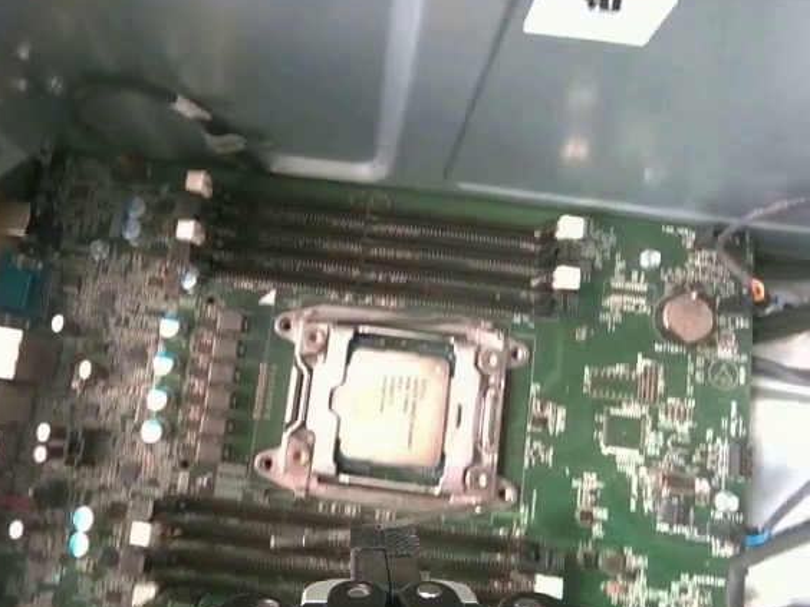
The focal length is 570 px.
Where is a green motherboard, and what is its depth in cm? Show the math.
Pixel: (616, 422)
Opposite edges: (36, 413), (748, 413)
Size in the image = 748 - 36 = 712 px
Physical size: about 29.1 cm
Depth = focal length * physical size / size in the image = 570 * 29.1 / 712 = 23.3 cm
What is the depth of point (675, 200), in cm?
22.5
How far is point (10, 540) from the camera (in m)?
0.222
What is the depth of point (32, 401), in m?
0.227
